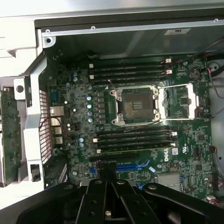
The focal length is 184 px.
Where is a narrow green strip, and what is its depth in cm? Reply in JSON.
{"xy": [10, 135], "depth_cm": 30.6}
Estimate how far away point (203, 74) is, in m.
0.35
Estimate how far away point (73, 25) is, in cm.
20.0
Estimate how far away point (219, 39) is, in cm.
26.4
